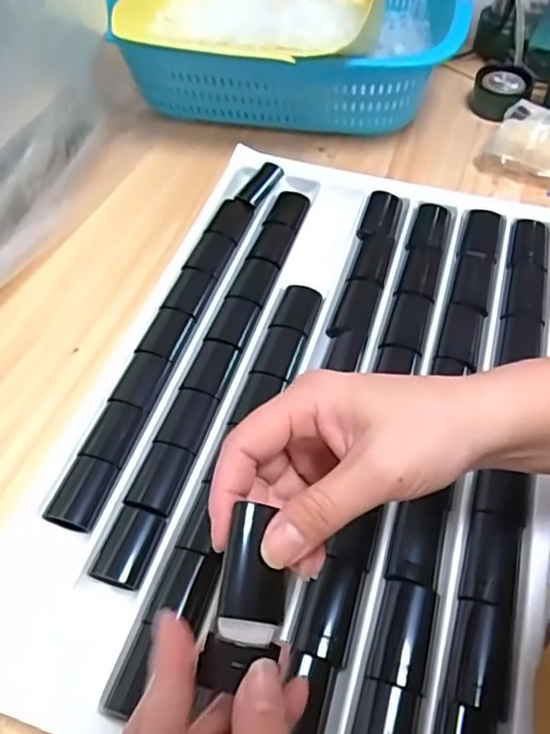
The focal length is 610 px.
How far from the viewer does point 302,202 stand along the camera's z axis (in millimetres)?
600

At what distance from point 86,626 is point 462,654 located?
22.5 cm

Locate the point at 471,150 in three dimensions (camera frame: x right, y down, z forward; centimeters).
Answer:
(21.4, -23.4, 64.8)

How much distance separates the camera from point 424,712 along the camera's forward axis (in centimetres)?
34.3

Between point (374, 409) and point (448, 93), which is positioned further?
point (448, 93)

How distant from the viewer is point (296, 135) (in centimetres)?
66.8

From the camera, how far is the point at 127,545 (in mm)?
408

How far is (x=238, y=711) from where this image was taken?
9.03 inches

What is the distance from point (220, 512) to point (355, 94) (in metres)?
0.480

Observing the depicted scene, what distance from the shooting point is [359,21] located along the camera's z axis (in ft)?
2.288

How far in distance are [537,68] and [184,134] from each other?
1.373 ft

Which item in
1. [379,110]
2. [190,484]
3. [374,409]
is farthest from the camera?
[379,110]

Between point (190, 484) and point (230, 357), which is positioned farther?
point (230, 357)

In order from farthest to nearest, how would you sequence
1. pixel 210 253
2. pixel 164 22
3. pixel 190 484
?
pixel 164 22, pixel 210 253, pixel 190 484

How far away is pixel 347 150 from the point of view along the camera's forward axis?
64.7cm

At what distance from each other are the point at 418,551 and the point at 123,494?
19.9cm

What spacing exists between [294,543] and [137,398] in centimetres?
23.8

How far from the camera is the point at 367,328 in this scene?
0.492 meters

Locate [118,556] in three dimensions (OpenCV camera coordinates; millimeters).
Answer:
(-101, 122, 405)

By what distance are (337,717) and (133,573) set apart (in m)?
0.151

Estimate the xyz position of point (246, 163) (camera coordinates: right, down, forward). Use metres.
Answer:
(-0.028, -0.205, 0.613)

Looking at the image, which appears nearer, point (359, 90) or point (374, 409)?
point (374, 409)

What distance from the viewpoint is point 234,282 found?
522 millimetres
